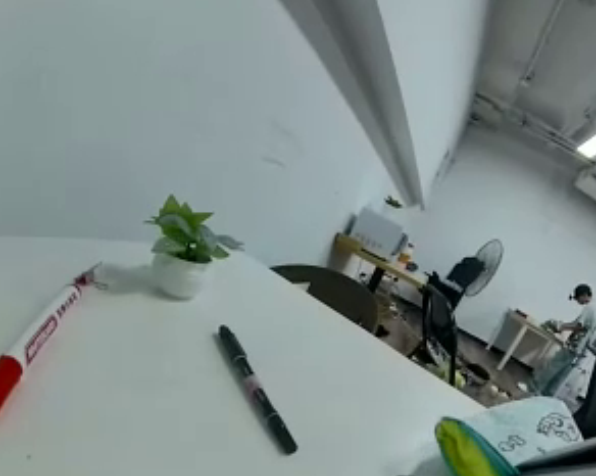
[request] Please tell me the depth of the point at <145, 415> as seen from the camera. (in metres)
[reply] 0.154m
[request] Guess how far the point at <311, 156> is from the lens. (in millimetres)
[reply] 1286mm
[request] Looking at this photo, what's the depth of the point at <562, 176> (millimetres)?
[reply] 3880mm
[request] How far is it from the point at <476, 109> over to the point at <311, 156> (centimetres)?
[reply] 411.1cm
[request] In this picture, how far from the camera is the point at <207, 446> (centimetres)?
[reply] 14.7cm
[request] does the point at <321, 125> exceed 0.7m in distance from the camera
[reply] yes
